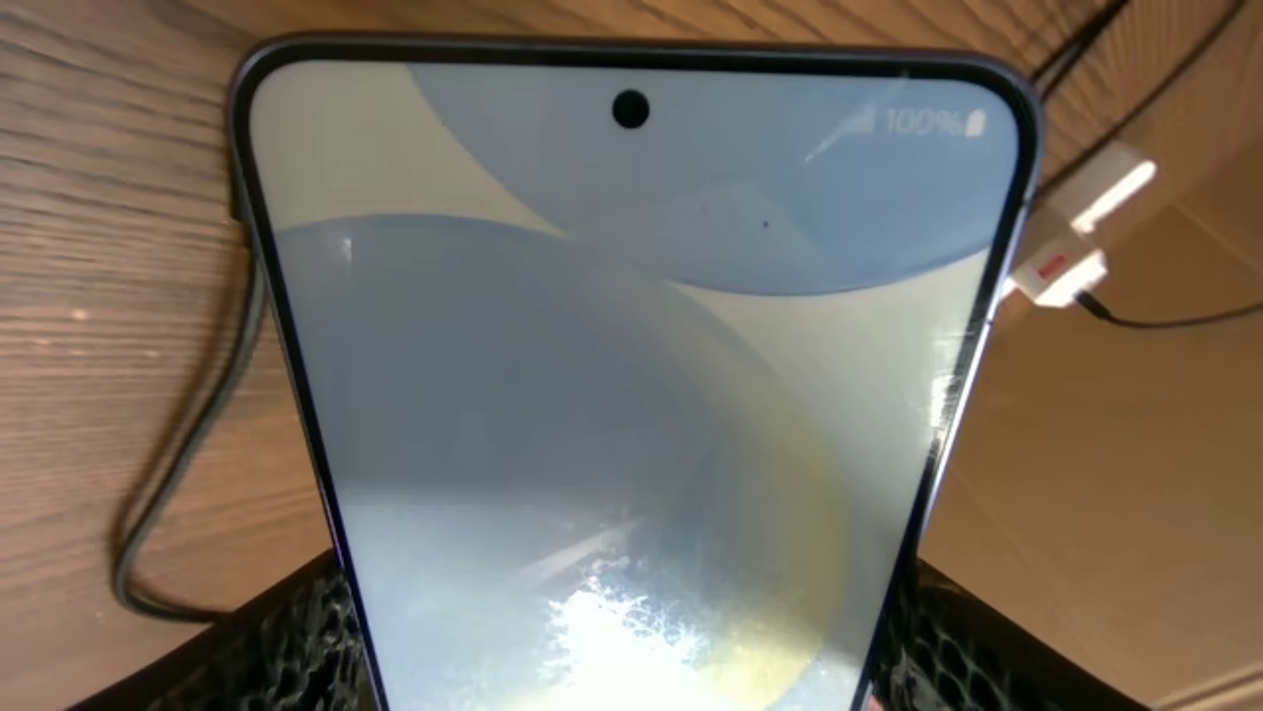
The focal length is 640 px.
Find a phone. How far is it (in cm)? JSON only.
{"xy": [634, 255], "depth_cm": 6.3}
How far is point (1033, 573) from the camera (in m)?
0.797
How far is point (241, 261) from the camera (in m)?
0.146
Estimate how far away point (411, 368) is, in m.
0.069
